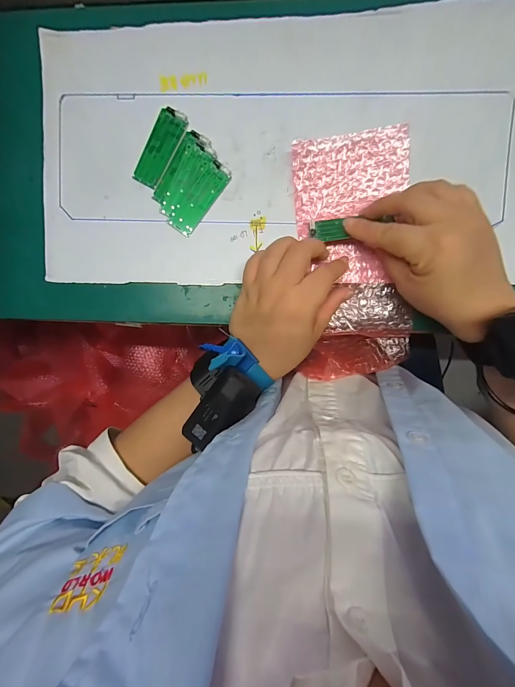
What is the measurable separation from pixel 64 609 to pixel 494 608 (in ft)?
0.62

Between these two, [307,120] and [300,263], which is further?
[307,120]

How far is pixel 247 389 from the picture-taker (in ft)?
0.78

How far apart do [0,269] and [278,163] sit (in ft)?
1.02

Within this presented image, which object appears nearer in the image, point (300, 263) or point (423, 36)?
point (300, 263)

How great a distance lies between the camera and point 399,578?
0.14m

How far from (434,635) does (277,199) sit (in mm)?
311

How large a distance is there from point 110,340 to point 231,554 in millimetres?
875

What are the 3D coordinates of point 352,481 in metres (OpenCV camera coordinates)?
(0.050, 0.073, 0.162)

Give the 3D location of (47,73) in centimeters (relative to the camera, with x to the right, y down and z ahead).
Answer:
(-20.4, -26.2, 29.8)

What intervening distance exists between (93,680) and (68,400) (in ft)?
3.29

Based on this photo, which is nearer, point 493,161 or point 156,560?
point 156,560

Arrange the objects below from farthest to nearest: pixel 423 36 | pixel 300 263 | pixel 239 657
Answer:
pixel 423 36 > pixel 300 263 > pixel 239 657

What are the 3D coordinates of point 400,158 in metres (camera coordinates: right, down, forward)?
(0.126, -0.163, 0.270)

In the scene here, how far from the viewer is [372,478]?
0.552 feet

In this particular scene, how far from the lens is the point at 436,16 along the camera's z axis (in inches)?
10.72

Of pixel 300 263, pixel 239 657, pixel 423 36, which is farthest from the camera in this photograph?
pixel 423 36

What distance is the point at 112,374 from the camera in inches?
37.10

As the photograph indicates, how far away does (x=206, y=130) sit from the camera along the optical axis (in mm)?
293

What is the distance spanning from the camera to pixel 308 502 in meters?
0.16

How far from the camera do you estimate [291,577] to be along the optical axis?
0.14 meters

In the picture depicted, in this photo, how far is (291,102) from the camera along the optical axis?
281 millimetres

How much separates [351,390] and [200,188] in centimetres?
23.6
